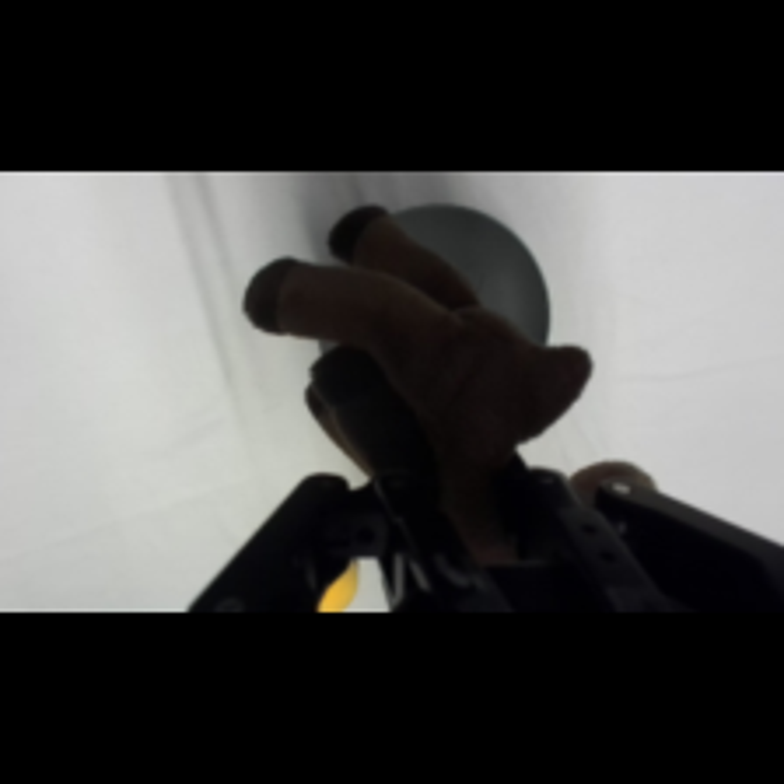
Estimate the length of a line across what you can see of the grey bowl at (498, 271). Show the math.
Actual size ≈ 12.0 cm
Edge pixels: (431, 205), (548, 316)
Size in the image = √((548 − 431)² + (316 − 205)²) = 161 px
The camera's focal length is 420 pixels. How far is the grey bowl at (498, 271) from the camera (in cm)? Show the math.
Distance from the camera = focal length × actual size / size in the image = 420 × 12.0 / 161 = 31.3 cm
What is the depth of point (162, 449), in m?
0.39
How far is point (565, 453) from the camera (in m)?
0.42
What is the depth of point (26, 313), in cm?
35.2
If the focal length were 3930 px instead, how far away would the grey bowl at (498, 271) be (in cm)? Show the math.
Distance from the camera = focal length × actual size / size in the image = 3930 × 12.0 / 161 = 292.9 cm
